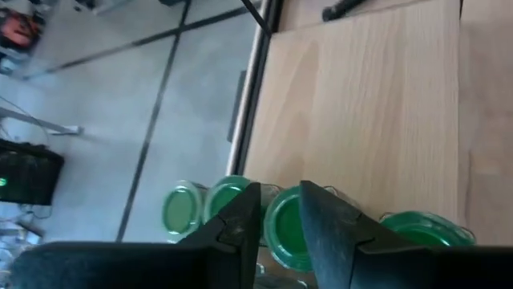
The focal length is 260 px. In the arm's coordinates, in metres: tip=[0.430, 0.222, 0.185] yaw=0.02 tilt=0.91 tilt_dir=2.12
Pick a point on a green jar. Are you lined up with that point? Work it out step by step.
Green jar: pixel (284, 236)
Going straight down, the gripper lands at: (361, 223)
Error right in the picture ≈ -0.016 m
Error up in the picture ≈ -0.016 m
Picture right, in the arm's axes = (cos(yaw), sin(yaw)) = (cos(0.02), sin(0.02)) = (1.000, 0.020)
Picture up, in the arm's axes = (-sin(yaw), cos(yaw)) = (-0.020, 1.000)
Move = error right × picture right + error up × picture up = -0.016 × (1.000, 0.020) + (-0.016) × (-0.020, 1.000) = (-0.016, -0.016) m
Goal = tip + move = (0.430, 0.222) + (-0.016, -0.016) = (0.414, 0.206) m
Distance to move = √((-0.016)² + (-0.016)²) = 0.023 m
Lined up (within 0.02 m)? 0.023 ≥ 0.02, so no
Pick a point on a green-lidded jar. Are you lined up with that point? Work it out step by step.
Green-lidded jar: pixel (182, 209)
Going straight down, the gripper lands at: (361, 223)
Error right in the picture ≈ -0.092 m
Error up in the picture ≈ 0.005 m
Picture right, in the arm's axes = (cos(yaw), sin(yaw)) = (cos(0.02), sin(0.02)) = (1.000, 0.020)
Picture up, in the arm's axes = (-sin(yaw), cos(yaw)) = (-0.020, 1.000)
Move = error right × picture right + error up × picture up = -0.092 × (1.000, 0.020) + 0.005 × (-0.020, 1.000) = (-0.092, 0.003) m
Goal = tip + move = (0.430, 0.222) + (-0.092, 0.003) = (0.338, 0.225) m
Distance to move = √((-0.092)² + 0.003²) = 0.092 m
Lined up (within 0.02 m)? 0.092 ≥ 0.02, so no
